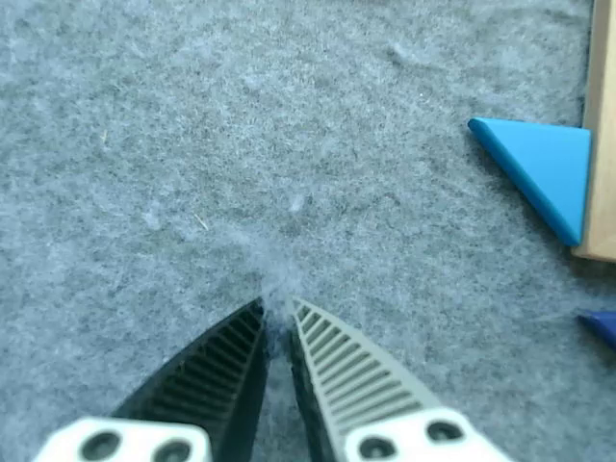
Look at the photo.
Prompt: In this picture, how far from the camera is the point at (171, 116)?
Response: 134mm.

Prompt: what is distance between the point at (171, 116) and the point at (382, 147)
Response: 65mm.

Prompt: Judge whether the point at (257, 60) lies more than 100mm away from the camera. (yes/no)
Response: Yes.

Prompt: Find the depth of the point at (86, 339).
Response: 129mm.

